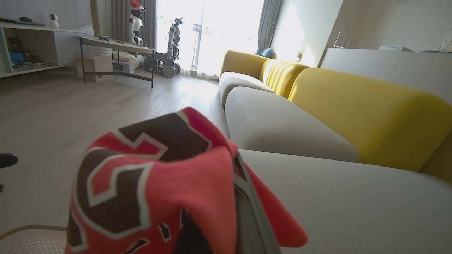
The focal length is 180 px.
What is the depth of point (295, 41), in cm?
266.8
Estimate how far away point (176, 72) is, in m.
3.605
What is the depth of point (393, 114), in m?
0.741
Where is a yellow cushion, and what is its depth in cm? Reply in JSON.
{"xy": [390, 117], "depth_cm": 75.0}
